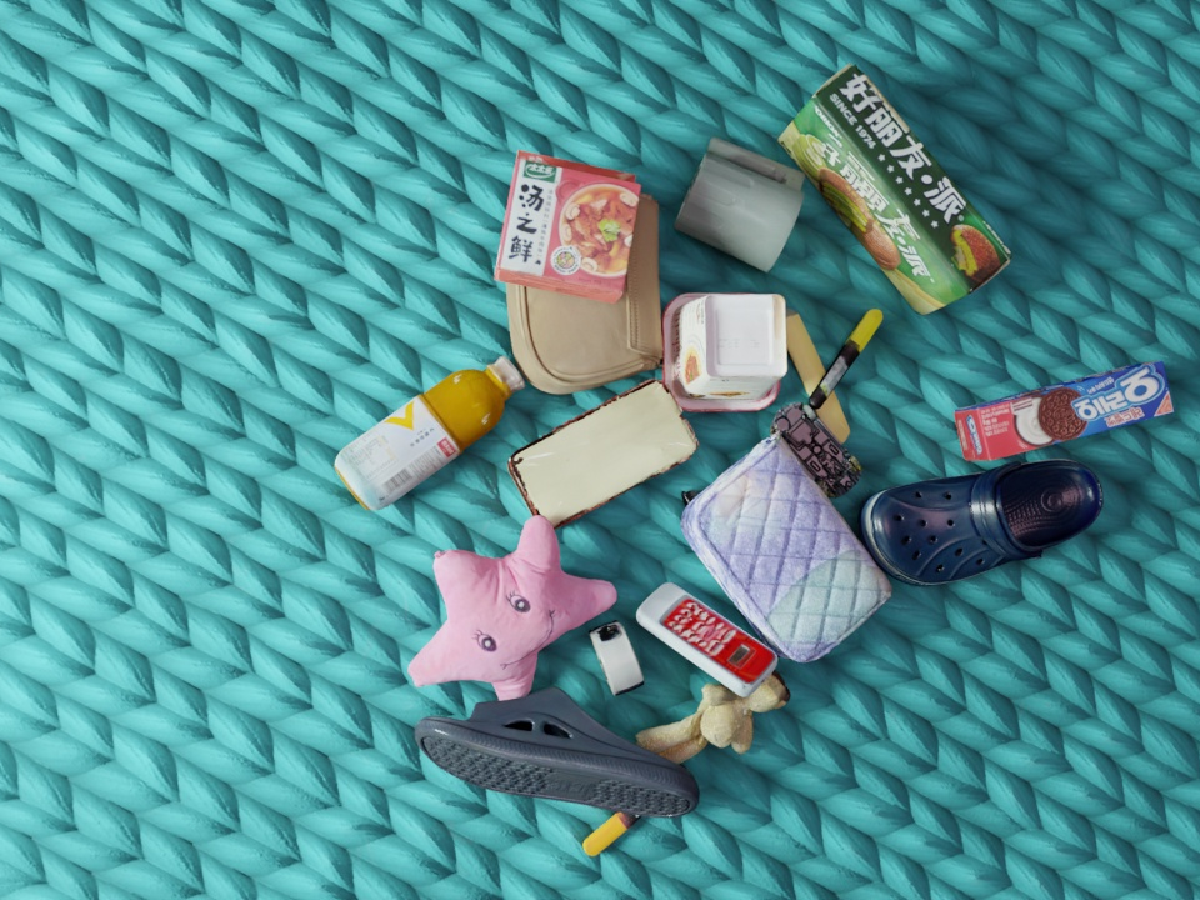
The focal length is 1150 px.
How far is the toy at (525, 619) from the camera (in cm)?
105.0
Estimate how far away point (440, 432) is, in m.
1.037
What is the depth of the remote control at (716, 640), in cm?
107.6
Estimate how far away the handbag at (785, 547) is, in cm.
109.7
